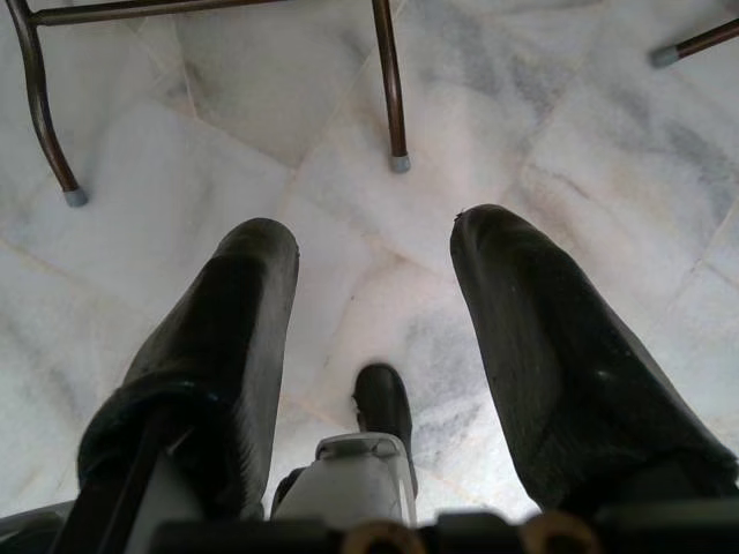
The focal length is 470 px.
Prompt: What depth does the camera see the table legs at (x=393, y=92) at?
a. 817 mm
b. 582 mm
Response: b

Prompt: What depth does the camera see pixel (x=535, y=268) at?
a. 131 mm
b. 41 mm
c. 23 mm
d. 73 mm
Response: d

Prompt: What depth does the camera see pixel (x=144, y=346) at?
a. 76 mm
b. 36 mm
c. 17 mm
Response: a

Prompt: What depth does the camera see pixel (x=455, y=429) at?
a. 628 mm
b. 295 mm
Response: a

Prompt: What depth does the camera see pixel (x=512, y=76) at?
a. 371 mm
b. 669 mm
Response: b

Prompt: What depth does the camera see pixel (x=196, y=77) at?
a. 684 mm
b. 1316 mm
Response: a

Prompt: Camera distance of pixel (x=203, y=85)?
a. 158 mm
b. 76 mm
c. 682 mm
d. 329 mm
Response: c

